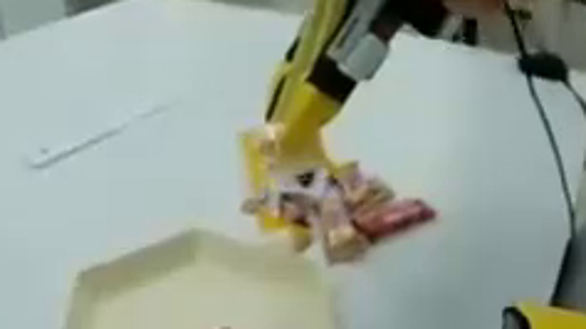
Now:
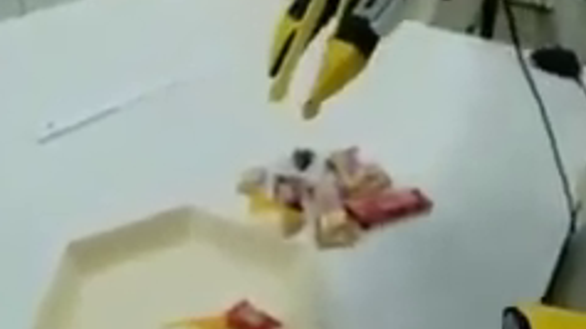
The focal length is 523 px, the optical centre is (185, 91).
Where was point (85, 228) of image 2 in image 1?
[94, 257]
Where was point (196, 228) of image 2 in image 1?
[205, 250]
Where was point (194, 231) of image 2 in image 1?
[202, 253]
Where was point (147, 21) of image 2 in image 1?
[132, 41]
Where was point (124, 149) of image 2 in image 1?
[123, 173]
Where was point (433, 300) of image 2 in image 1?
[447, 307]
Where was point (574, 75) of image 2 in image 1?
[563, 78]
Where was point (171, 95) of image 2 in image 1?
[164, 116]
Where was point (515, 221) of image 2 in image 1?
[518, 224]
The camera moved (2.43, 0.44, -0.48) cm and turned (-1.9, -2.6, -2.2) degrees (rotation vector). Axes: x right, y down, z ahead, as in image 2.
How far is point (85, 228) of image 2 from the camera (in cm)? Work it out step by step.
Same point in image 1: (94, 257)
Lens distortion: too large to triangulate
Depth by eye ≈ 49.7 cm
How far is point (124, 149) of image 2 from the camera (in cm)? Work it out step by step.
Same point in image 1: (123, 173)
Lens distortion: small
Without the rotation = (123, 173) rotated by (1.9, 2.6, 2.2) degrees = (144, 153)
Parallax in x = 144 - 124 = 20 px
Pixels from centre = 144 - 185 = -41 px
Depth = (focal length · move right - pixels from centre · move ahead) / parallax = (523 · 2.43 - (-41) · (-0.48)) / 20 = (1270.89 - 19.68) / 20 = 1251.21 / 20 = 62.6 cm
